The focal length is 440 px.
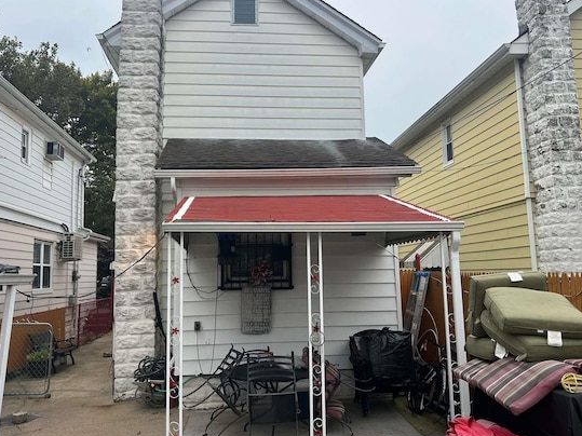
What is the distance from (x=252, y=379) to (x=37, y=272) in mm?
8791

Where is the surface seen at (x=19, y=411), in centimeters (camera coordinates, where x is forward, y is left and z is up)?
(615, 389, -278)

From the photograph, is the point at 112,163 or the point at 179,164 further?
the point at 112,163

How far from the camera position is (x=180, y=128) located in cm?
754

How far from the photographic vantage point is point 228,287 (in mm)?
6348

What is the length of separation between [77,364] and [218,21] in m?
8.03

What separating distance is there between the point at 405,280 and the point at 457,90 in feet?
16.0

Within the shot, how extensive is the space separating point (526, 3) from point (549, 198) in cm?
355

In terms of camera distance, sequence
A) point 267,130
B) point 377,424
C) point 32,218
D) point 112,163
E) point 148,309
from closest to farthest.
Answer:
point 377,424, point 148,309, point 267,130, point 32,218, point 112,163

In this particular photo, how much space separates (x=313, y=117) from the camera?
7.91m

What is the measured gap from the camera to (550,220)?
752 centimetres

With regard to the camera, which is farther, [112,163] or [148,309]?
[112,163]

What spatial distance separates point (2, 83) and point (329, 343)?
8357 millimetres

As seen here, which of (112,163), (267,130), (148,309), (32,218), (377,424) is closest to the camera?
(377,424)

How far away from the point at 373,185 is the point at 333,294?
1803 millimetres

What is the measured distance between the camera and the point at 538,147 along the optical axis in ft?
25.5

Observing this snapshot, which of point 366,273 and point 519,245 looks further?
point 519,245

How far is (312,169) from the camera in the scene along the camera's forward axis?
21.0ft

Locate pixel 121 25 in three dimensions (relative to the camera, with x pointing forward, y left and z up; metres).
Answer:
(7.22, 2.89, 3.29)

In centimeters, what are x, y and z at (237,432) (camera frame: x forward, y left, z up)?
(527, 65, -257)

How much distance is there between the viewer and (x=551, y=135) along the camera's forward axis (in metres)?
7.51

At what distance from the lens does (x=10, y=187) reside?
31.6 feet

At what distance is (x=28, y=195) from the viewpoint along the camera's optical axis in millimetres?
10563
